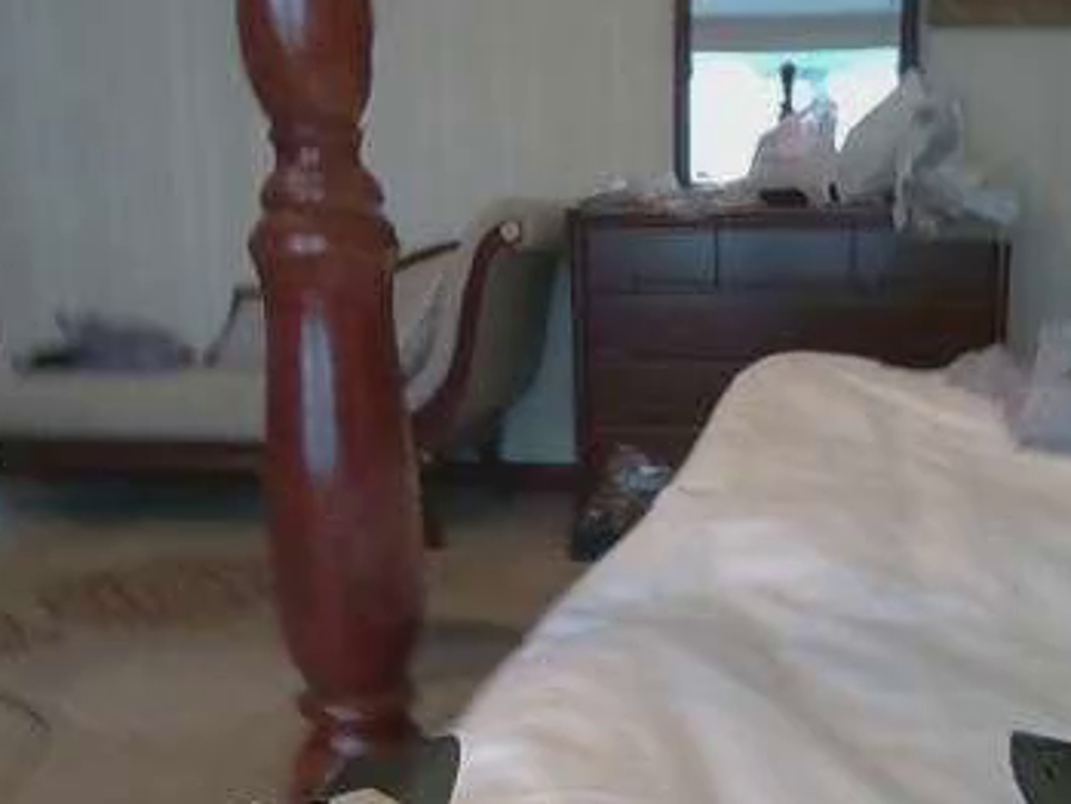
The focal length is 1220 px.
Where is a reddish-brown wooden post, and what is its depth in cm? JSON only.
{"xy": [345, 520], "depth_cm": 73.6}
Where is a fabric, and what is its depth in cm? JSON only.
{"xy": [796, 673], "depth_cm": 57.8}
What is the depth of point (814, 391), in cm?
149.7
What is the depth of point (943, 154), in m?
3.090
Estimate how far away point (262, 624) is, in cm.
254.9
